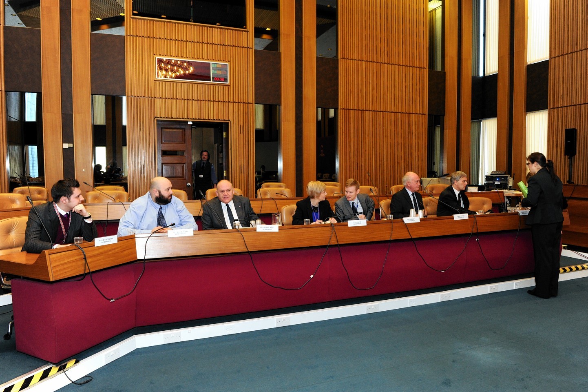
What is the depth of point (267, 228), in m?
3.361
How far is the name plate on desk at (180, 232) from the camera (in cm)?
309.6
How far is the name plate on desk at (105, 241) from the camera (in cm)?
278.9
